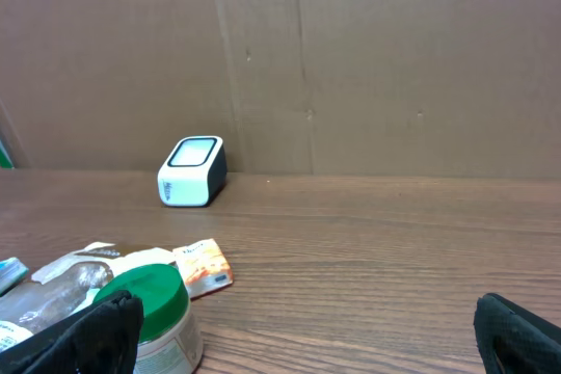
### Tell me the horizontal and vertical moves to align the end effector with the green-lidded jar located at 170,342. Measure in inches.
4.4 inches left, 5.7 inches down

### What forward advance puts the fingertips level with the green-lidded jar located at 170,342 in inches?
4.4 inches

